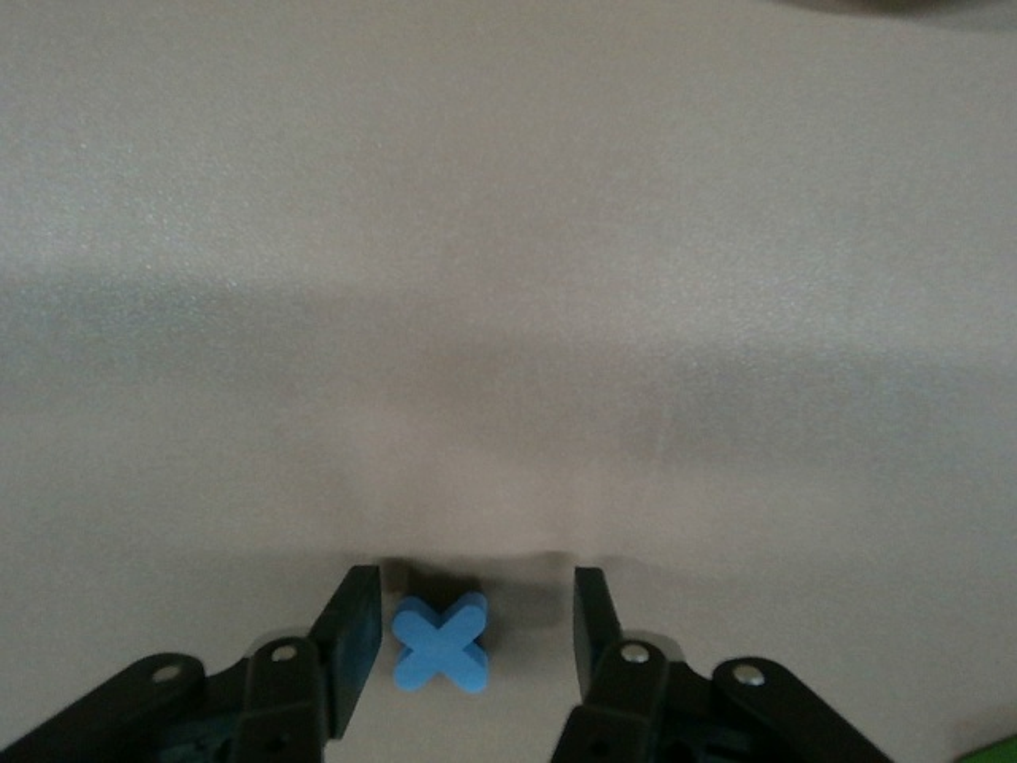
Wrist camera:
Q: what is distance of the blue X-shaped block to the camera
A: 15.5 centimeters
